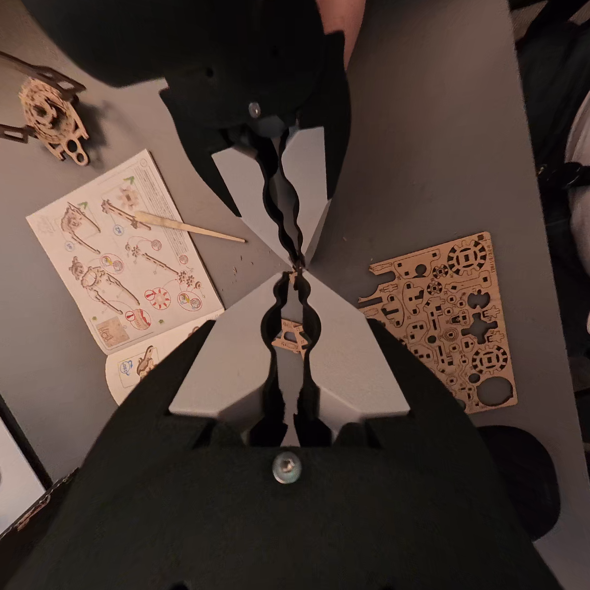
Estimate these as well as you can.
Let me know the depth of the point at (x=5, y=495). 31.1 cm
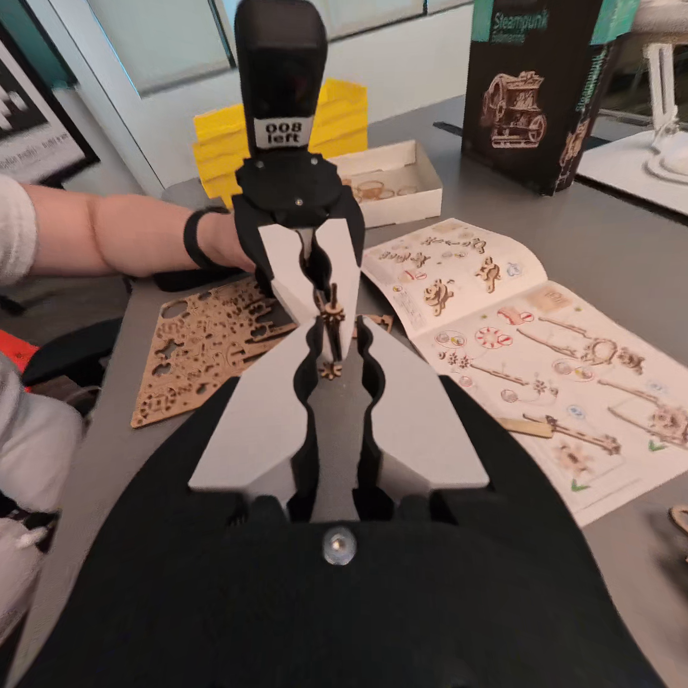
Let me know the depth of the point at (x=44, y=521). 27.6 cm
